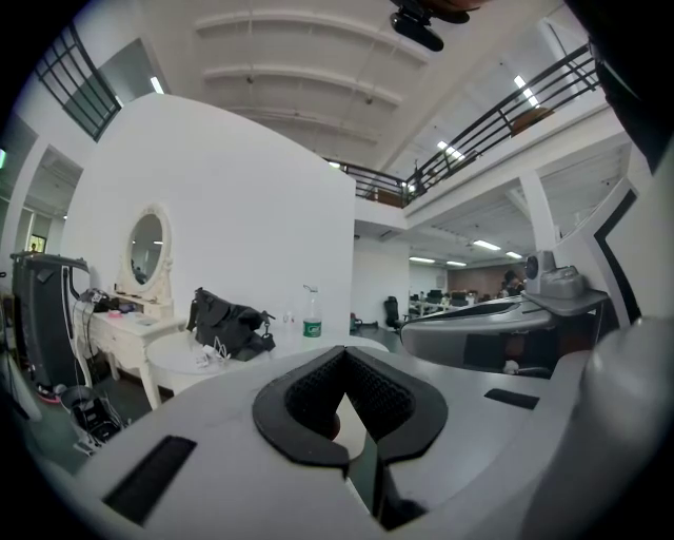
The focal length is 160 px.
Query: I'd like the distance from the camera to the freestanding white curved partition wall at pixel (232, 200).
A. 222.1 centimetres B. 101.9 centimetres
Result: B. 101.9 centimetres
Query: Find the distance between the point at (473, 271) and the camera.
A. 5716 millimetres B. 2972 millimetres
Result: A. 5716 millimetres
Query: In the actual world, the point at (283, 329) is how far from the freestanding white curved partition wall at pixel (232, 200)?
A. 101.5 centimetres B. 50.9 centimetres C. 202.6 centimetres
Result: A. 101.5 centimetres
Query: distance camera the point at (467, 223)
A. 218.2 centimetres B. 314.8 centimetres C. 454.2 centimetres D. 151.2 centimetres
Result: B. 314.8 centimetres
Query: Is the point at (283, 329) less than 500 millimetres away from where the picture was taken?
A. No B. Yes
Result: A. No
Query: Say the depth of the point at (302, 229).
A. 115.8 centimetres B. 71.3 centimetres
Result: A. 115.8 centimetres
